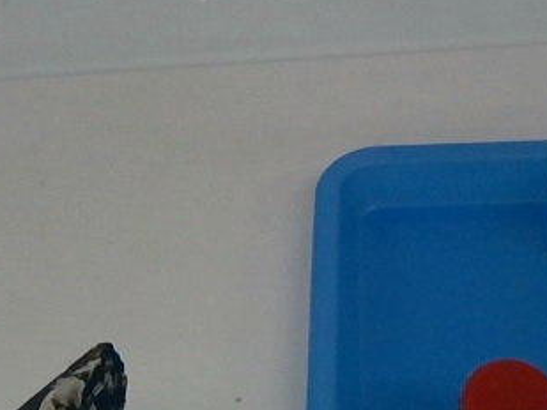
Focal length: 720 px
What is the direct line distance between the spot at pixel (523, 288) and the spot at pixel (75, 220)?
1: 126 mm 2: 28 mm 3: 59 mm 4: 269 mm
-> 4
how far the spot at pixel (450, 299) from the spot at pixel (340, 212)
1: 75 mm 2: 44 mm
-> 1
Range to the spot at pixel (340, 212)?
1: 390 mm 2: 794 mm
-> 1
